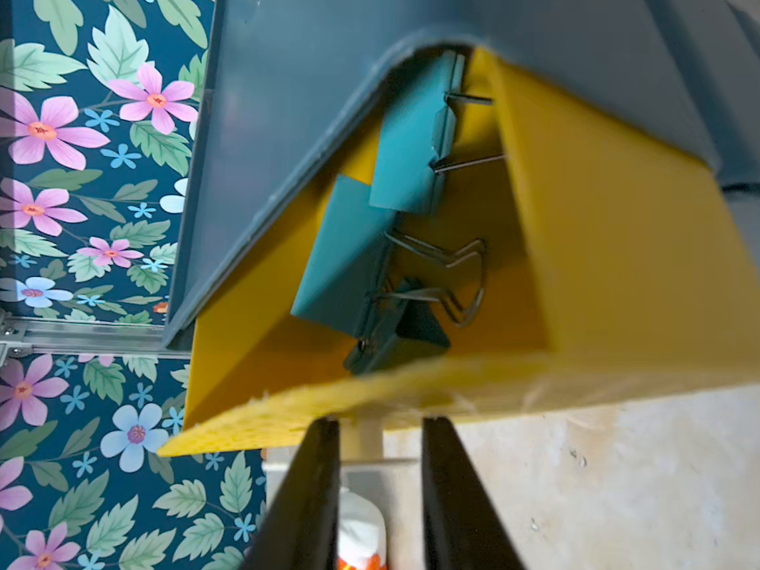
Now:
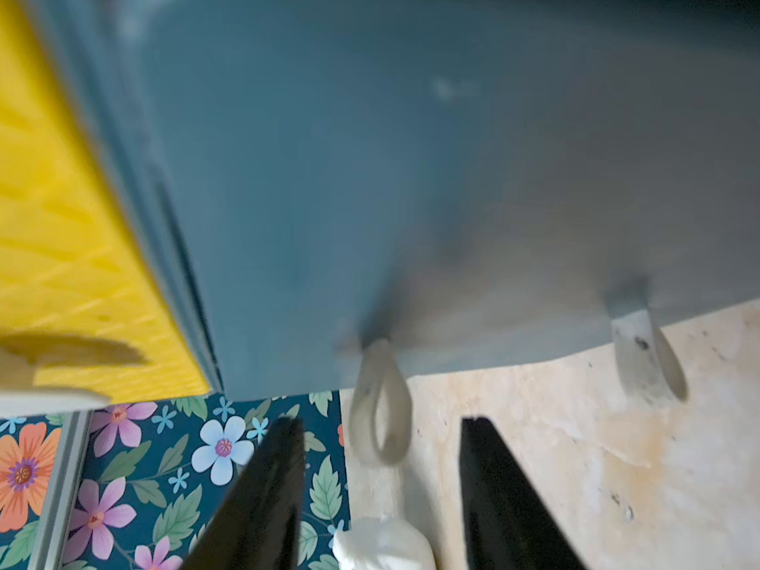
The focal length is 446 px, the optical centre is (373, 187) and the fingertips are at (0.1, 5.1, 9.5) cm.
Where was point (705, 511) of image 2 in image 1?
[639, 454]
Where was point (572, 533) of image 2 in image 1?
[531, 485]
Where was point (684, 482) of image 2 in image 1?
[627, 437]
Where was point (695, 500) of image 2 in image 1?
[634, 448]
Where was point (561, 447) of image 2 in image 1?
[531, 422]
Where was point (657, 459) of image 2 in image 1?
[610, 424]
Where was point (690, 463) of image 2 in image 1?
[633, 424]
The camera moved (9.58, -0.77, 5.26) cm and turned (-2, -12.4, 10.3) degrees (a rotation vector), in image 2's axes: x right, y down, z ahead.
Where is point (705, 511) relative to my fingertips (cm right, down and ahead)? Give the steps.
Match in image 1: (639, 454)
Lens distortion: small
Without the rotation = (639, 454) rotated by (2, 12.4, -10.3) degrees = (838, 412)
Shift in x = 838 - 705 = 133 px
Pixels from centre = 838 - 373 = 465 px
Depth = (focal length * move right - pixels from centre * move ahead) / shift = (446 * 9.58 - 465 * 5.26) / 133 = (4272.68 - 2445.9) / 133 = 1826.78 / 133 = 13.7 cm
Right of the camera: about 10.2 cm
Down from the camera: about 9.3 cm
From the fingertips = (right, down, depth) - fingertips = (10.2, 9.3, 13.7) - (0.1, 5.1, 9.5) = (10.1, 4.2, 4.2) cm
Between the fingers? no
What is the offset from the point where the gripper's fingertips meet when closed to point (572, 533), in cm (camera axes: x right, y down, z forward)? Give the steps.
Match in image 1: (531, 485)
Lens distortion: small
Without the rotation = (531, 485) rotated by (2, 12.4, -10.3) degrees = (702, 453)
Shift in x = 702 - 572 = 130 px
Pixels from centre = 702 - 373 = 329 px
Depth = (focal length * move right - pixels from centre * move ahead) / shift = (446 * 9.58 - 329 * 5.26) / 130 = (4272.68 - 1730.54) / 130 = 2542.14 / 130 = 19.6 cm
Right of the camera: about 8.7 cm
Down from the camera: about 14.3 cm
From the fingertips = (right, down, depth) - fingertips = (8.7, 14.3, 19.6) - (0.1, 5.1, 9.5) = (8.6, 9.2, 10.1) cm
Between the fingers? no
